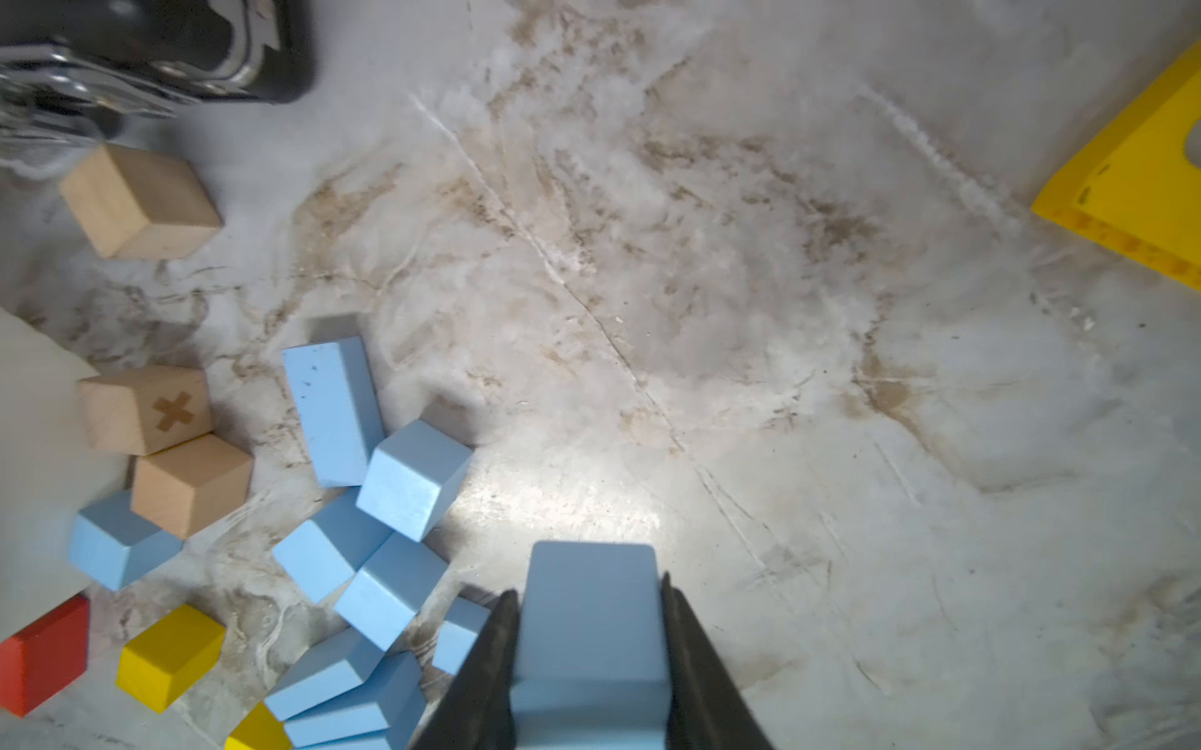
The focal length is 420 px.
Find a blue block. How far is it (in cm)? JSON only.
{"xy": [327, 370], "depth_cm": 17.7}
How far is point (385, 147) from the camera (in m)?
0.168
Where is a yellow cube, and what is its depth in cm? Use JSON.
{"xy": [169, 657], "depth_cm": 22.1}
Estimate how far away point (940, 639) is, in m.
0.177
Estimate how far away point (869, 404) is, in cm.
16.0
